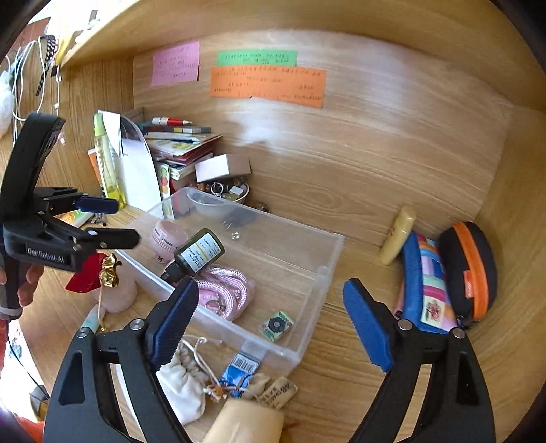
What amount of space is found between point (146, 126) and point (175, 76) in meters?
0.126

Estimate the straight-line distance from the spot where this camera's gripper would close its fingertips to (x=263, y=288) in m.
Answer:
0.155

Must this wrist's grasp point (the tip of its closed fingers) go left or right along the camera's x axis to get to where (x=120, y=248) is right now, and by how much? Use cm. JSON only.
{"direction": "left", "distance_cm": 13.1}

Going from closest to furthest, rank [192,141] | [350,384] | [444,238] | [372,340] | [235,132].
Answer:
[372,340] → [350,384] → [444,238] → [192,141] → [235,132]

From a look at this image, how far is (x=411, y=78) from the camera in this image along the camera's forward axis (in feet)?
0.622

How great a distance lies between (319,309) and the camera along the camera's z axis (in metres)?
0.168

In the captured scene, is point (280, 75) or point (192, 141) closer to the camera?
point (280, 75)

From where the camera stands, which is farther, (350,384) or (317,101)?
(317,101)

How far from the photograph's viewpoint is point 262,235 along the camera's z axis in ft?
0.999

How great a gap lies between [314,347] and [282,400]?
0.252 feet

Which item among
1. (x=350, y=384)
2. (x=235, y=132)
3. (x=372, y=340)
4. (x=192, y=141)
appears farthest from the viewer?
(x=235, y=132)

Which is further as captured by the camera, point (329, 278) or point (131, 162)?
point (131, 162)

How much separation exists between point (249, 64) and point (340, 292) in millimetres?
384

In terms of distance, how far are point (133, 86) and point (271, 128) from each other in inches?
15.94

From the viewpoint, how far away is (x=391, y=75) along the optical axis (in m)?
0.202

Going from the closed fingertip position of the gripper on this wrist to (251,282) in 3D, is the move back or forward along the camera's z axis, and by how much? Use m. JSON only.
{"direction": "forward", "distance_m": 0.121}

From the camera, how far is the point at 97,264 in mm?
209

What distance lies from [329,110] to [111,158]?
420 mm

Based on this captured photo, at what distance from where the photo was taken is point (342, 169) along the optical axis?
319 millimetres

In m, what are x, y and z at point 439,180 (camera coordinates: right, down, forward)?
(0.270, -0.074, 0.249)

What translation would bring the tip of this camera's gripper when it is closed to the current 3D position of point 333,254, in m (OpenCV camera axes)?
(0.071, -0.005, 0.100)

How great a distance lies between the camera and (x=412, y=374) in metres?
0.042

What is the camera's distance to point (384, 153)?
0.275 meters

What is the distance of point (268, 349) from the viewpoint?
0.142 m

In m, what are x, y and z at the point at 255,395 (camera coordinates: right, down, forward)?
(-0.013, 0.161, 0.155)

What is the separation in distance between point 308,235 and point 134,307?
0.826ft

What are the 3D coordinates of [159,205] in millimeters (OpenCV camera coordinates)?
(-163, -31, 282)
